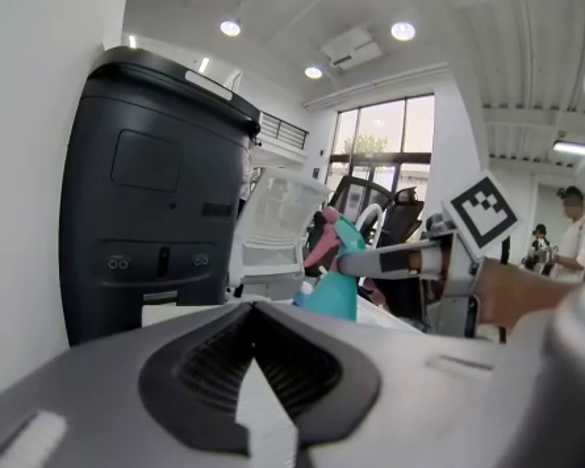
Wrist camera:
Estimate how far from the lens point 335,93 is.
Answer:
5.30 meters
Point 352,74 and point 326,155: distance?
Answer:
2.66 meters
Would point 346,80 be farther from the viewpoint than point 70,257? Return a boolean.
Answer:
true
